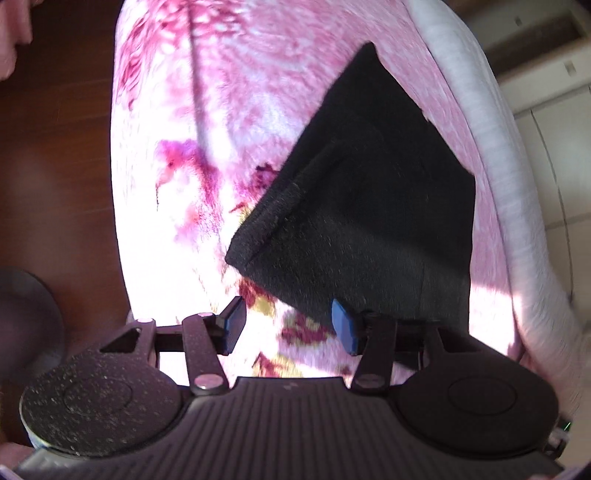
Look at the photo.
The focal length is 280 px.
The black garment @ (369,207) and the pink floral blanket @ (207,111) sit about 18.5 centimeters from each other.
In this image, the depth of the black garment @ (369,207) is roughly 28.1 centimeters.
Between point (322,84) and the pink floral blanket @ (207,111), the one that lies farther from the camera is point (322,84).
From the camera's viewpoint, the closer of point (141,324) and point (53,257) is point (141,324).
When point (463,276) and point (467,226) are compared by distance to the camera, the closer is point (463,276).
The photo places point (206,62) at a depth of 21.6 centimeters.
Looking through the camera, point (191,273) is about 18.9 centimeters away.
